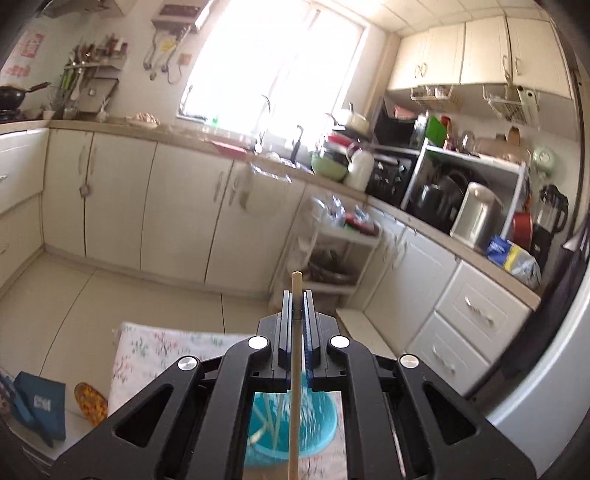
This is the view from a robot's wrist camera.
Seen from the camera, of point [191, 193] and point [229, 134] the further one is point [229, 134].
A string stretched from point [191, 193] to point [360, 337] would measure 38.2 in.
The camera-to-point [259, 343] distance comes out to 3.0 in.
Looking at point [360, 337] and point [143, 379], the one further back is point [360, 337].
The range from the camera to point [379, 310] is 38.5 in.
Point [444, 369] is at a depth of 23.0 in.
